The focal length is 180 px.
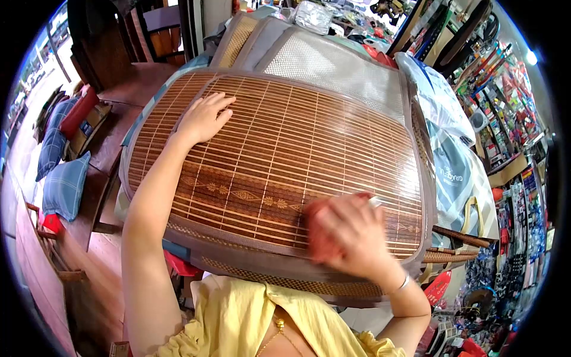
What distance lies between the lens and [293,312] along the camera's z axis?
222mm

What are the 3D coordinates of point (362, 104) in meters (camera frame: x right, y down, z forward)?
(0.236, -0.217, 0.455)

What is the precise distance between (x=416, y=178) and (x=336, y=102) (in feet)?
0.92

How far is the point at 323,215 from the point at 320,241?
4.0 centimetres

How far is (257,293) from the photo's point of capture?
0.825ft

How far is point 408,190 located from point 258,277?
0.39m

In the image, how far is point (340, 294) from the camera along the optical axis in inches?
13.31

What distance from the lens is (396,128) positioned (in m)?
0.43

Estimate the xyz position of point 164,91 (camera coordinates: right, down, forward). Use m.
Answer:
(-0.313, -0.240, 0.379)

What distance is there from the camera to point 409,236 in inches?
12.22

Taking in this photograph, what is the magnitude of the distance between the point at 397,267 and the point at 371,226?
9.7 cm

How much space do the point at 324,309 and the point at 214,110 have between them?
1.365 feet

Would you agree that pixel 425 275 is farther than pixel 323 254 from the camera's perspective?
Yes

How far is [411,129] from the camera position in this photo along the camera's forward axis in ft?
1.43

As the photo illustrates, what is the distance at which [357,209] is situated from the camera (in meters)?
0.27

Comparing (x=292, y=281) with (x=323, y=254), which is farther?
(x=292, y=281)

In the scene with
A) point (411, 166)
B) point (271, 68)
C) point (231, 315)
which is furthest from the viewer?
point (271, 68)

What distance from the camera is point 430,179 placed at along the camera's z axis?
0.41m

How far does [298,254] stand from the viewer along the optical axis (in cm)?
29.8

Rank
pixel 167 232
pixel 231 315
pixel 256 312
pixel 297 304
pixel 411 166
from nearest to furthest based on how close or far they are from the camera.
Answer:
pixel 231 315
pixel 256 312
pixel 297 304
pixel 167 232
pixel 411 166

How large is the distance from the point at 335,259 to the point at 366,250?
1.98 inches

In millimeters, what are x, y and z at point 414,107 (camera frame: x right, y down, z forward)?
(484, -262, 486)

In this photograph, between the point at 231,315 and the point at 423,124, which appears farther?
the point at 423,124
